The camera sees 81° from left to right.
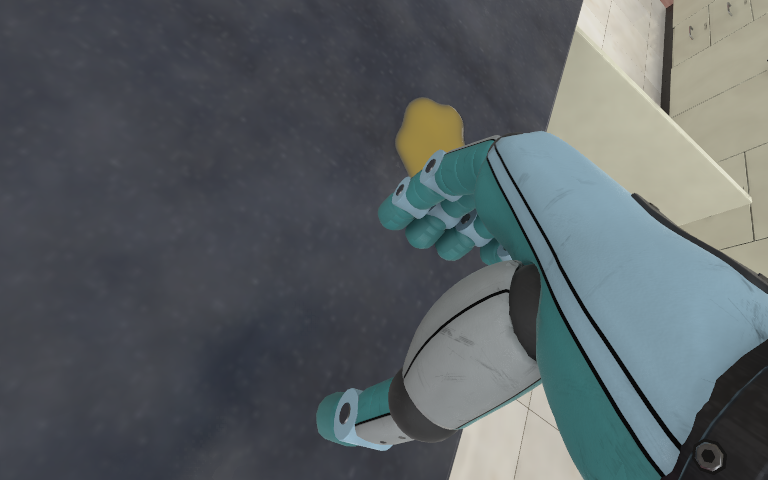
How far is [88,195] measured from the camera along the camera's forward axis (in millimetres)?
225

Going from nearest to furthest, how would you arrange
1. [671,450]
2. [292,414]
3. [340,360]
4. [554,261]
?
1. [671,450]
2. [554,261]
3. [292,414]
4. [340,360]

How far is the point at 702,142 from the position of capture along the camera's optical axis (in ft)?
8.302

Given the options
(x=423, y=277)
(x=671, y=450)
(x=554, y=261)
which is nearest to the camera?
(x=671, y=450)

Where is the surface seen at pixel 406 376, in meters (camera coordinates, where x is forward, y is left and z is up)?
(0.118, -0.006, -0.036)

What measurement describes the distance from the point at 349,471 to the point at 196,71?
0.256 m

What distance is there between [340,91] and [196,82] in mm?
105

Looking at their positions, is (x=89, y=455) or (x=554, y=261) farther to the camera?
(x=89, y=455)

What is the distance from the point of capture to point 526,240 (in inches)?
4.03

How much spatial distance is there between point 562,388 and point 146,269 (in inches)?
8.42

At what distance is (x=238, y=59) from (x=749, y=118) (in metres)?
2.938

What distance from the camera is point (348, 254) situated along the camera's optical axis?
299 millimetres

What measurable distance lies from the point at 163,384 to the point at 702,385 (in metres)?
0.222

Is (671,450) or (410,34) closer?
(671,450)

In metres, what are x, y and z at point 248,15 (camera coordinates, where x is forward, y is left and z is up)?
(0.315, 0.095, 0.157)

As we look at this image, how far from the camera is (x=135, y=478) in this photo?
7.90 inches

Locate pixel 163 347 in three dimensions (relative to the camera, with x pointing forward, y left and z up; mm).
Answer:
(223, 109, -53)

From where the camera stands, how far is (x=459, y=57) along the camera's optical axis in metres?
0.441

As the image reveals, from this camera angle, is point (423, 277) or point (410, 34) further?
point (410, 34)

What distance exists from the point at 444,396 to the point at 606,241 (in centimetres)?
5.2

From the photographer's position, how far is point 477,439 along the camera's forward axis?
55.23 inches

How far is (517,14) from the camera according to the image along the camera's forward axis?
0.535 m

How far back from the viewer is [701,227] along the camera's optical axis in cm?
218.6
